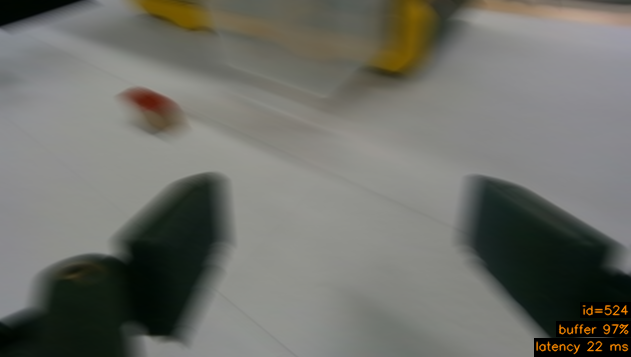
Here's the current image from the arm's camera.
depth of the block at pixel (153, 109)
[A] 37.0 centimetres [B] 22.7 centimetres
[B] 22.7 centimetres
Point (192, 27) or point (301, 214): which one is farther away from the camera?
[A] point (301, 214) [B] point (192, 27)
[B] point (192, 27)
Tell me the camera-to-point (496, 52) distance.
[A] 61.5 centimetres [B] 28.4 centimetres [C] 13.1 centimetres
[B] 28.4 centimetres
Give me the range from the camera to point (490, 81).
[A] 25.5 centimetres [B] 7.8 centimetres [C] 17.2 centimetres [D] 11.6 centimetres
[A] 25.5 centimetres
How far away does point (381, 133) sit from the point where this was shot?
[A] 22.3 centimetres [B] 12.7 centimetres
[A] 22.3 centimetres
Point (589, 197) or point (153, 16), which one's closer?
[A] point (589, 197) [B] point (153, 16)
[A] point (589, 197)
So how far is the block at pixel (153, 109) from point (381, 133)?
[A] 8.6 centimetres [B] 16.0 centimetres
[B] 16.0 centimetres
